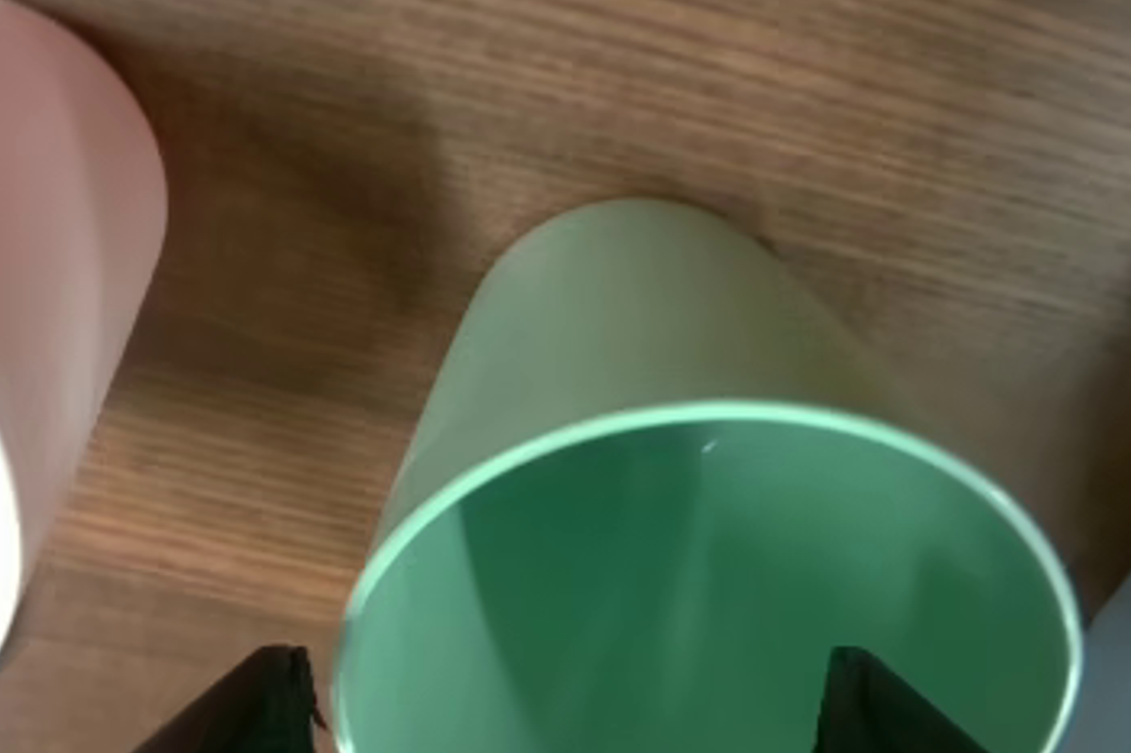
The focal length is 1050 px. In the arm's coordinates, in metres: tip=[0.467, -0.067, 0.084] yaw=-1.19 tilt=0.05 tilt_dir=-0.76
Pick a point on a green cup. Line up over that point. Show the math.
Green cup: at (676, 518)
Spot straight below the gripper: (542, 289)
Error right in the image: about 0.022 m
Error up in the image: about -0.032 m
Image right, in the arm's axes = (cos(yaw), sin(yaw)) = (cos(-1.19), sin(-1.19)) = (0.372, -0.928)
Image up, in the arm's axes = (-sin(yaw), cos(yaw)) = (0.928, 0.372)
Move = error right * image right + error up * image up = 0.022 * (0.372, -0.928) + (-0.032) * (0.928, 0.372) = (-0.022, -0.032) m
Target = tip + move = (0.467, -0.067) + (-0.022, -0.032) = (0.445, -0.099) m
Distance to move = sqrt((-0.022)^2 + (-0.032)^2) = 0.039 m
Lined up before the move (within 0.02 m)? 0.039 >= 0.02, so no
